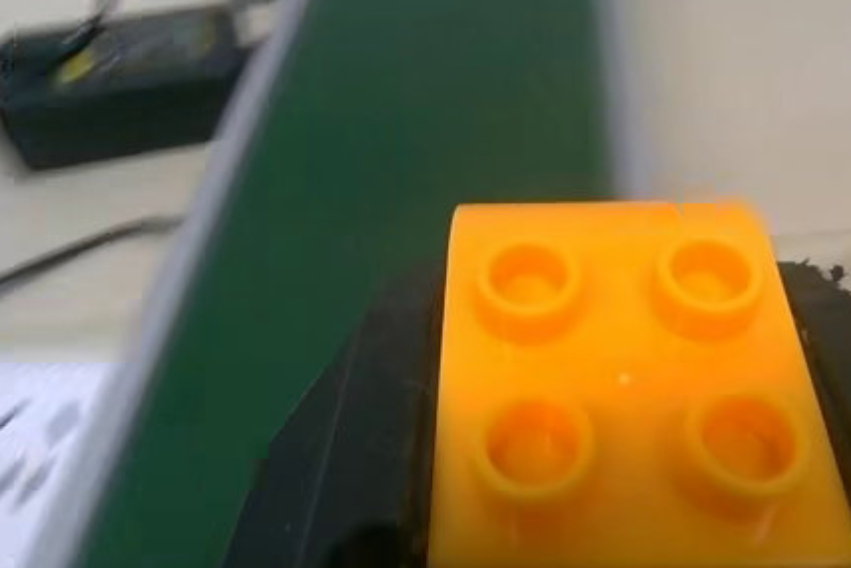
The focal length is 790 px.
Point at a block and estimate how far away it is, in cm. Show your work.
Pixel: (628, 413)
Opposite edges: (435, 441), (828, 441)
Size in the image = 828 - 435 = 393 px
Real size ~ 3.2 cm
Distance = focal length * real size / size in the image = 790 * 3.2 / 393 = 6.4 cm
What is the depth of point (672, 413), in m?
0.066
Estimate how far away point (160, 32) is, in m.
0.301
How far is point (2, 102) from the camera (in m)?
0.274
